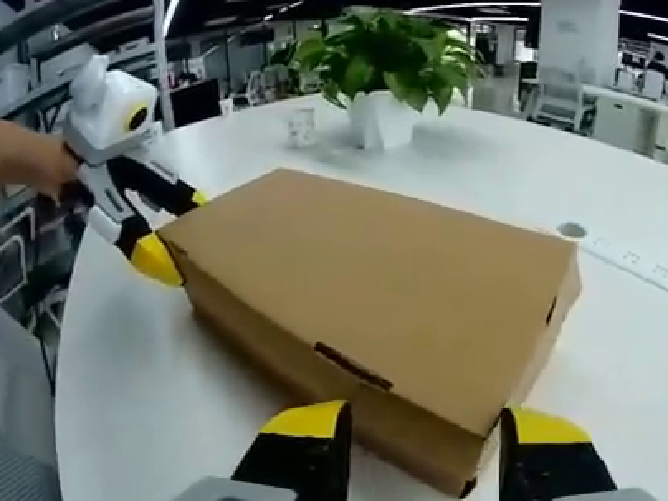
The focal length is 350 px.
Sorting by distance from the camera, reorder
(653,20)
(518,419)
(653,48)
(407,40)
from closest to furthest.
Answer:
(518,419) < (407,40) < (653,20) < (653,48)

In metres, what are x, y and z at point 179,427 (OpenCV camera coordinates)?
(-0.120, 0.125, 0.215)

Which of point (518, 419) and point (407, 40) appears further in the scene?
point (407, 40)

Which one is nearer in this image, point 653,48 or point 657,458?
point 657,458

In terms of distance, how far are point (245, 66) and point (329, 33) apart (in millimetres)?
6458

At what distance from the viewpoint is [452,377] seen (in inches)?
4.51

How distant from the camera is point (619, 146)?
82.49 inches

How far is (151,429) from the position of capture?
21.3 centimetres

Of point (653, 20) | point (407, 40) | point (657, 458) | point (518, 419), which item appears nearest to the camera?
point (518, 419)

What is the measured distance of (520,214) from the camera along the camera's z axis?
16.13 inches

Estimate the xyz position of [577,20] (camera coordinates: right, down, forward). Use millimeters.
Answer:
(3157, -3304, 3198)

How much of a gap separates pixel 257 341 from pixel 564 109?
3328 mm

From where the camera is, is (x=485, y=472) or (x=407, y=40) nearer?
(x=485, y=472)

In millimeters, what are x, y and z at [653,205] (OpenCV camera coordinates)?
(512, -74, 389)

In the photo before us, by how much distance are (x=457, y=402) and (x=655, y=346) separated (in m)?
0.237

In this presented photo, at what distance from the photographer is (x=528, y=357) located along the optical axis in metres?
0.115

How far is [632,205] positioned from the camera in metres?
0.396

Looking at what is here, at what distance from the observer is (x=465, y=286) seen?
154mm

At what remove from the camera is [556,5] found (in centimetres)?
332.5

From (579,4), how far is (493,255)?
217.33 inches

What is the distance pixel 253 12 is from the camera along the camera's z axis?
17.973 feet

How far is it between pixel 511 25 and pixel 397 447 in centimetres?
643.4

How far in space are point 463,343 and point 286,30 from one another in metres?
7.263
